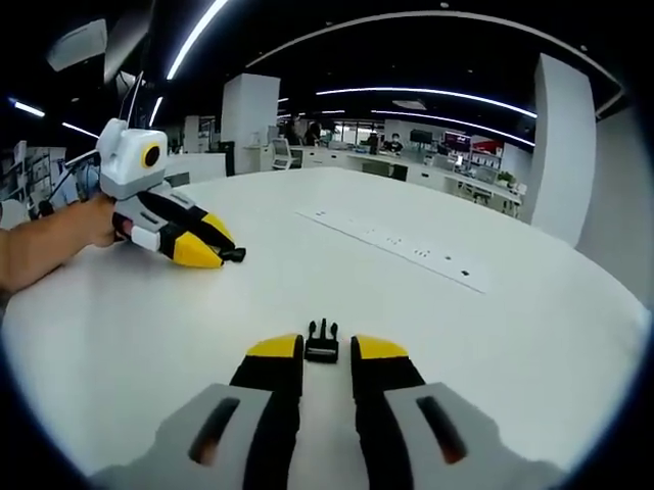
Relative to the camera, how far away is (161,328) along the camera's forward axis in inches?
4.58

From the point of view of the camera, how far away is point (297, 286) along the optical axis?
181 millimetres

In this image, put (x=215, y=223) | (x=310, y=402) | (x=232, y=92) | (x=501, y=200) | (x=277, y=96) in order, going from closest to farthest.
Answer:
(x=310, y=402)
(x=215, y=223)
(x=501, y=200)
(x=232, y=92)
(x=277, y=96)

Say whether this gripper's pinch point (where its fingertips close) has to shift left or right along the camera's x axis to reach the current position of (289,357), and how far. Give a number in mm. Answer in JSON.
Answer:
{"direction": "left", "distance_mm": 28}

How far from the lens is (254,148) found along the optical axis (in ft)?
12.825

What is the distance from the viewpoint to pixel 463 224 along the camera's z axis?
38.4 cm

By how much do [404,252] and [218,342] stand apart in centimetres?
21.9

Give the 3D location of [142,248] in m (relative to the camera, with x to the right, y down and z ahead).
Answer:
(-0.242, 0.005, 0.208)

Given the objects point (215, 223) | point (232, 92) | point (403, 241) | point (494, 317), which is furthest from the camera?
point (232, 92)

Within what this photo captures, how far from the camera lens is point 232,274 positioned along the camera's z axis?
18.8 centimetres

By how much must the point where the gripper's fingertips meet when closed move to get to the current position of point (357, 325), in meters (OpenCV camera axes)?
(0.011, 0.002, 0.019)

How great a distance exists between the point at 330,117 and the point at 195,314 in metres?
5.880

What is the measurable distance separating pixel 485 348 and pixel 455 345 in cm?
3.0

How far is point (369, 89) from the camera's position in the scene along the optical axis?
12.757 ft

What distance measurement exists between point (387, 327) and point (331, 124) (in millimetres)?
5705

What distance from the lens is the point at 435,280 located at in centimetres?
20.1

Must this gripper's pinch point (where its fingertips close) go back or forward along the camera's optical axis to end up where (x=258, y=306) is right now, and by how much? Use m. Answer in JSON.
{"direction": "forward", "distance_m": 0.027}

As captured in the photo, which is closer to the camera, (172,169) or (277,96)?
(172,169)

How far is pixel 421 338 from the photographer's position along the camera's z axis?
135 millimetres

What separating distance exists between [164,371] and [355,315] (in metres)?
0.141

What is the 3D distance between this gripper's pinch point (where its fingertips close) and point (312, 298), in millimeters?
49

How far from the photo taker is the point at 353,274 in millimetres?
204

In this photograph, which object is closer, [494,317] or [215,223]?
[494,317]

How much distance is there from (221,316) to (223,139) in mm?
5595

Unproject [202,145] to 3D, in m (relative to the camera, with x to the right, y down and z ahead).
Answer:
(-3.323, -2.675, 4.677)

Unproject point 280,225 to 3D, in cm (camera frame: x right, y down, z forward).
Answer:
(-6.5, -2.8, 29.9)

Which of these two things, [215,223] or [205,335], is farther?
[215,223]
